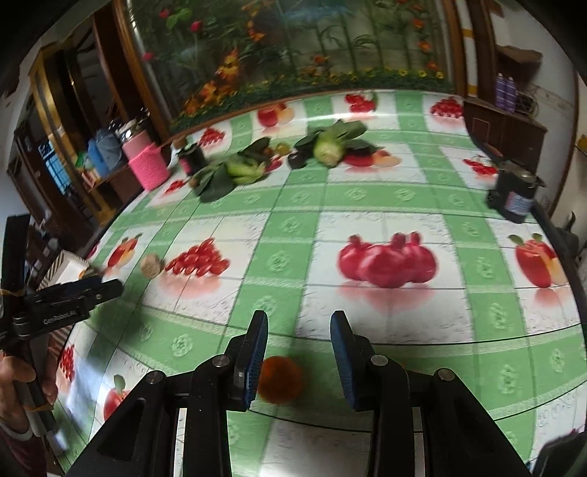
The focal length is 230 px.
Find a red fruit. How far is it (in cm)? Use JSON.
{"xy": [351, 254], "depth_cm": 19.8}
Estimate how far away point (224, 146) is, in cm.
49.7
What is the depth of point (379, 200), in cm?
23.9
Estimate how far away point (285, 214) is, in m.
0.26
